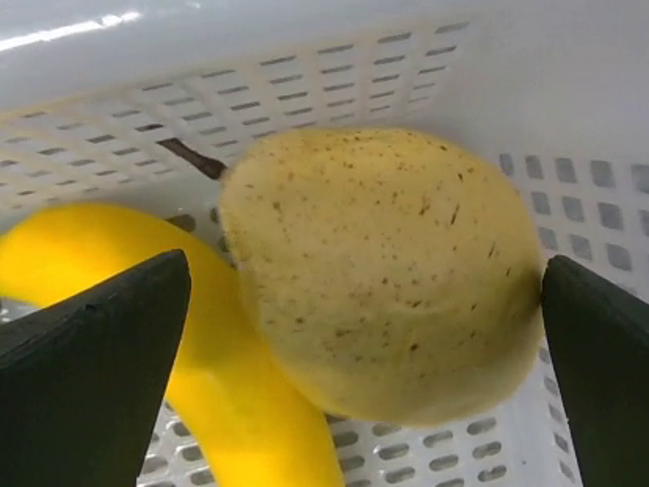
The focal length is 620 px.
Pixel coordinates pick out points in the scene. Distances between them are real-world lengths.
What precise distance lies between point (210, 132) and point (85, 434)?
65 millimetres

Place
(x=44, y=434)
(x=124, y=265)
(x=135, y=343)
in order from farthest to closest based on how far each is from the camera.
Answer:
(x=124, y=265), (x=135, y=343), (x=44, y=434)

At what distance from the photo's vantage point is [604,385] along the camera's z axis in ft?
0.340

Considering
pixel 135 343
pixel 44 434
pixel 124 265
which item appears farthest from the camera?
pixel 124 265

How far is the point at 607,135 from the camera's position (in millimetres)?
120

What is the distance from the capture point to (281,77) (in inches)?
4.34

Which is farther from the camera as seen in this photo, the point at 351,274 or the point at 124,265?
the point at 124,265

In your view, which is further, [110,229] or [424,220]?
[110,229]

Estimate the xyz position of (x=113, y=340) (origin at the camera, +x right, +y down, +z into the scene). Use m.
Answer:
(-0.038, 0.017, 0.117)

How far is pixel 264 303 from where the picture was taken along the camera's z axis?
0.140 m

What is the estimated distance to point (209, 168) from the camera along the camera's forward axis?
14.8 cm

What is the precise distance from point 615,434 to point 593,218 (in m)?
0.058

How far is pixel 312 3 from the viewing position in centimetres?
8.7

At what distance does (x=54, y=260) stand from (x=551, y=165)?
0.424 ft

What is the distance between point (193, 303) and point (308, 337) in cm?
4.2

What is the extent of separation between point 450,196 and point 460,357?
0.035 m

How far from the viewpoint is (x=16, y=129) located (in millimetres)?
112

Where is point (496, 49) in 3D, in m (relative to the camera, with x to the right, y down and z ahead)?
(0.033, -0.037, 0.113)

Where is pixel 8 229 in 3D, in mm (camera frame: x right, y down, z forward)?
(-86, -4, 177)

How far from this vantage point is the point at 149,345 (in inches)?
5.27

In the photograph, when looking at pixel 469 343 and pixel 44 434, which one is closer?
pixel 44 434

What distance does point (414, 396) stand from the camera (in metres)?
0.136

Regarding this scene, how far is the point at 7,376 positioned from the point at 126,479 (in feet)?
0.155
